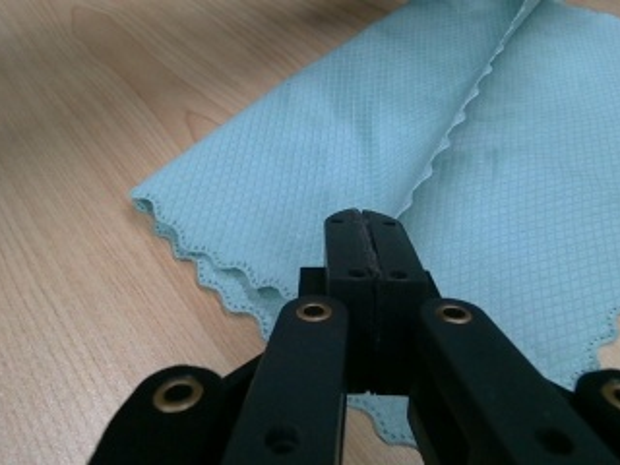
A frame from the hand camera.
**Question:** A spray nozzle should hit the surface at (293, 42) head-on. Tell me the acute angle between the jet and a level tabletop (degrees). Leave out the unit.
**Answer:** 90

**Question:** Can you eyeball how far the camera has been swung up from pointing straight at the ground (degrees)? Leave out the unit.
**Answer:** 36

